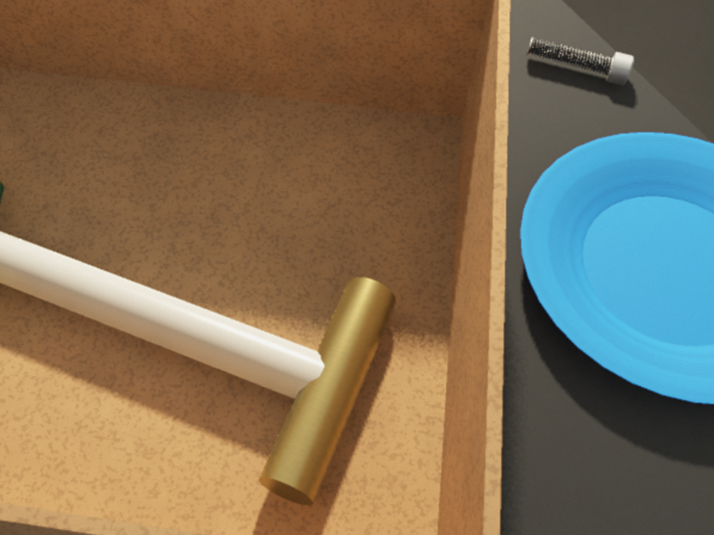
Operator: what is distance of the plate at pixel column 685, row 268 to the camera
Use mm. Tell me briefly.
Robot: Looks like 437 millimetres.
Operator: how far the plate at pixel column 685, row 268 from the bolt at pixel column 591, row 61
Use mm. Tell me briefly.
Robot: Approximately 150 millimetres.
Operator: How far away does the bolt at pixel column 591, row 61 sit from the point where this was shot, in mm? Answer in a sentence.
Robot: I'd estimate 505 millimetres.
